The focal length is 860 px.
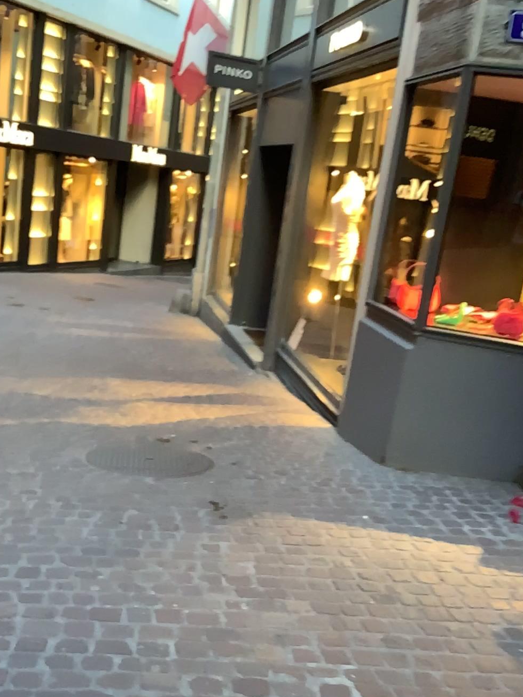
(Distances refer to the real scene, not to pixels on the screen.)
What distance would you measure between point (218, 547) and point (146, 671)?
1062mm

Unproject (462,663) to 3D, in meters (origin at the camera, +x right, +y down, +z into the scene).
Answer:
(0.61, 0.96, 2.61)

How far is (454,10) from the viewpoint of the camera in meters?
4.86

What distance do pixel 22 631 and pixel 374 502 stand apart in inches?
84.6

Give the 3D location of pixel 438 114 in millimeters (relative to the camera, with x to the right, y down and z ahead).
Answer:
(978, -1294, 4811)

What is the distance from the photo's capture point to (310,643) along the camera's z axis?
262 cm

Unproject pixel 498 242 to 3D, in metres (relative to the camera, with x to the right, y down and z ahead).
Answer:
(1.30, -0.58, 4.79)

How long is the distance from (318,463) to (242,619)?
219cm

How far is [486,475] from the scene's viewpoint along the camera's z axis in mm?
4849

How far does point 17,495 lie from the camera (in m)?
3.74

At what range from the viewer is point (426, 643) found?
272 cm

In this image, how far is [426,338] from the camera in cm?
493

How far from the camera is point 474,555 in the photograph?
3.59 m

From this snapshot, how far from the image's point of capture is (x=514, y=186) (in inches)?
184

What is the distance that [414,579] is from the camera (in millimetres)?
3259
